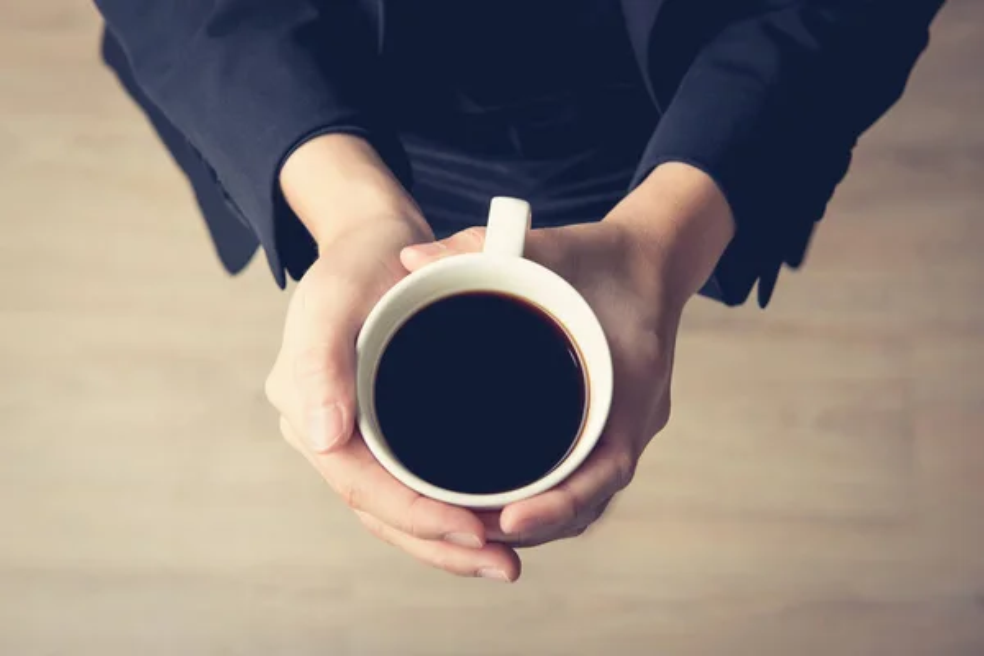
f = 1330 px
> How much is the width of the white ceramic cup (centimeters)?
Around 8 centimeters
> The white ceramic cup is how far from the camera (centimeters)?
Around 45 centimeters
